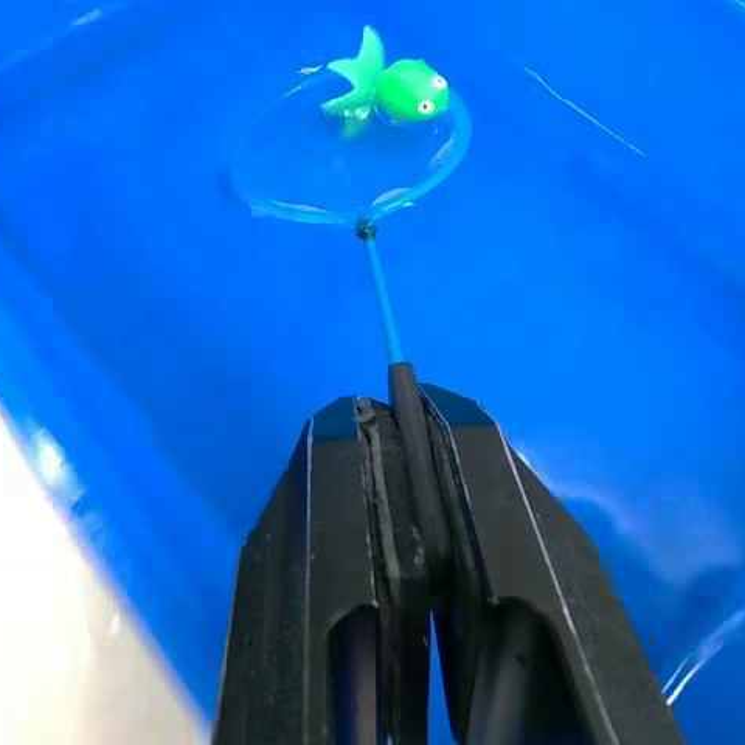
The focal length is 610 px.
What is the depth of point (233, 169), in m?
0.185
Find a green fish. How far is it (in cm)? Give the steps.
Position in the image: (391, 86)
Endpoints: (344, 131), (413, 59)
Size in the image = √((413 − 344)² + (131 − 59)²) = 100 px
Real size ≈ 2.8 cm
Depth = focal length × real size ÷ size in the image = 610 × 2.8 ÷ 100 = 17.1 cm
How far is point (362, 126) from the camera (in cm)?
18.3
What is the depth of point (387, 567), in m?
0.061
